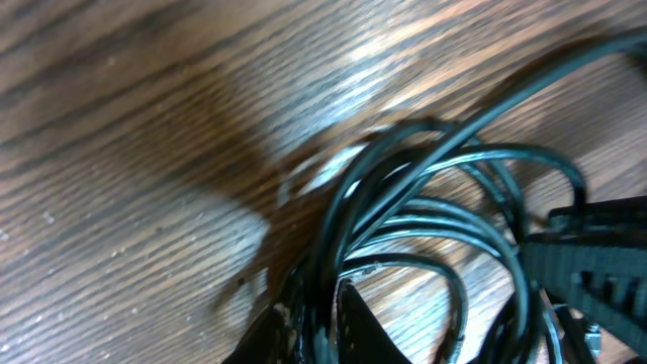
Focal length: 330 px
Verify: point (45, 301) has smaller depth from the camera than point (219, 57). (yes/no)
No

If I'm looking through this camera, how far away is point (309, 177), in centimetres? Answer in a sentence.
Point (309, 177) appears at a camera distance of 10.4 cm.

What distance separates point (617, 221) from the camera, in centimetres? Answer in a sentence.
Relative to the camera, point (617, 221) sits at a depth of 9.8 cm.

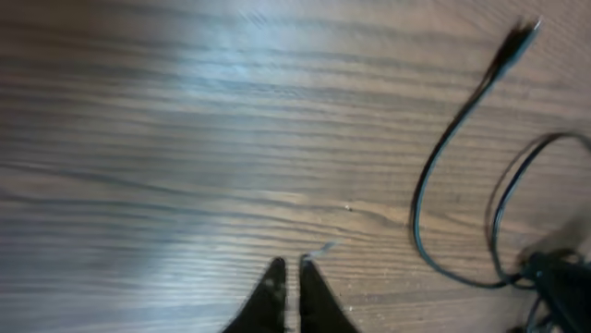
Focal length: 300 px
Verify: point (13, 103) has smaller depth from the camera than point (304, 216). (yes/no)
Yes

If I'm looking through this camera, how far away is point (534, 134), in centimetres? Answer in a sentence.
Point (534, 134) appears at a camera distance of 23.8 cm.

What distance separates point (369, 183) from the camera, in centimetres? Answer in a sentence.
Relative to the camera, point (369, 183) sits at a depth of 18.8 cm.

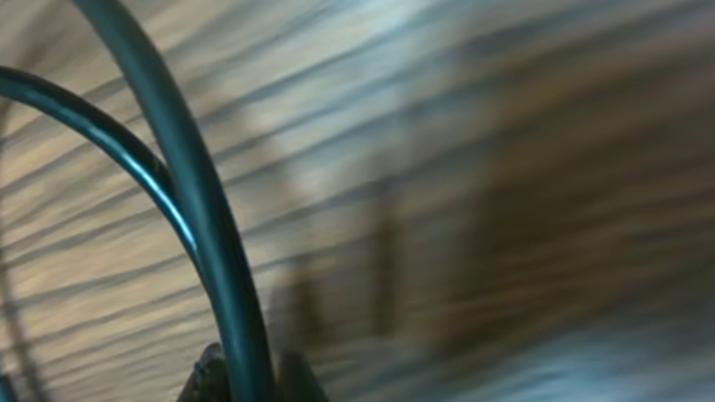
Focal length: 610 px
If I'm looking through this camera, how far away is point (178, 249), in centimetres? Answer in a sentence.
Point (178, 249) appears at a camera distance of 11.5 cm.

What distance separates point (384, 290) from the camera, in centimetres? Answer in a sentence.
Relative to the camera, point (384, 290) sits at a depth of 10.6 cm.

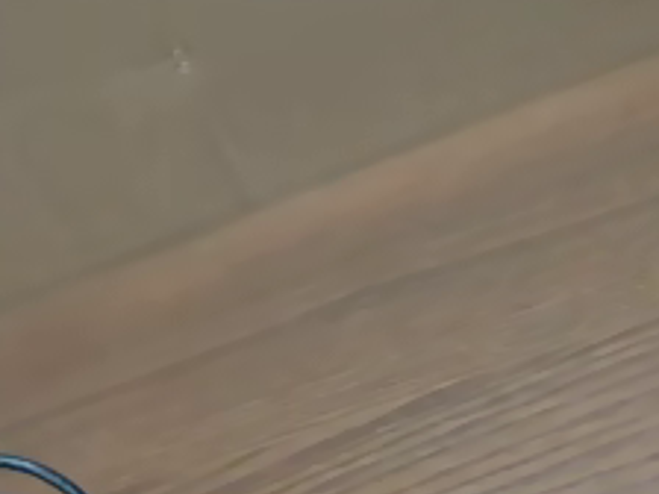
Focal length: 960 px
If I'm looking through this camera, how far away is point (257, 486), in centimetres? Answer in a sentence.
Point (257, 486) appears at a camera distance of 41.6 cm.

What distance separates point (48, 157) from the camera, in centimetres? Answer in a sentence.
Relative to the camera, point (48, 157) sits at a depth of 66.1 cm.

